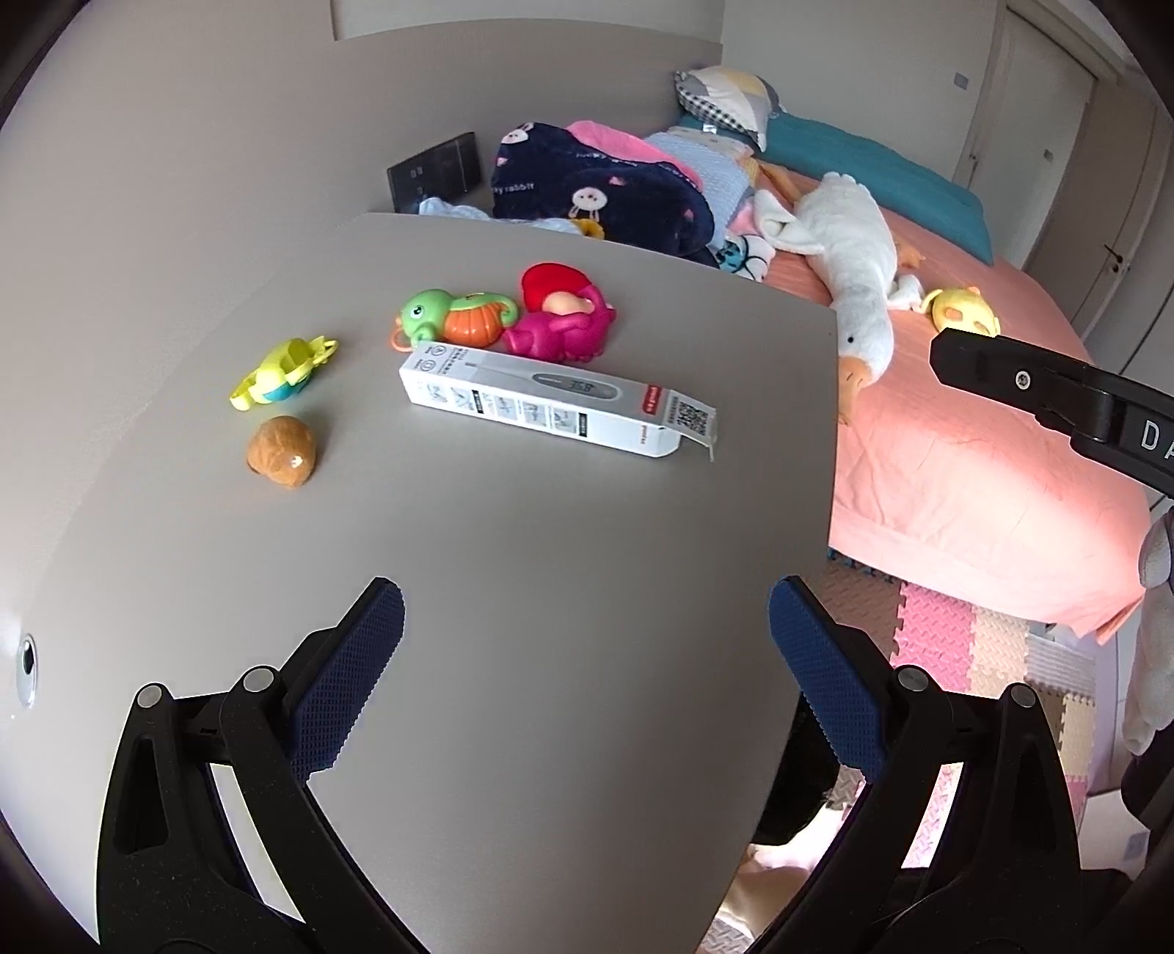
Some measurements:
If someone pokes the left side of the brown nut-like toy from the camera's perspective, does it slide farther or closer with respect to the white goose plush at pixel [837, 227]? Return JSON.
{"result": "closer"}
In the camera image, which one lacks the other on its right side: the brown nut-like toy or the white goose plush? Return JSON.
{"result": "the white goose plush"}
If a depth image from this camera shows near things brighter, would the brown nut-like toy appear brighter than the white goose plush? Return JSON.
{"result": "yes"}
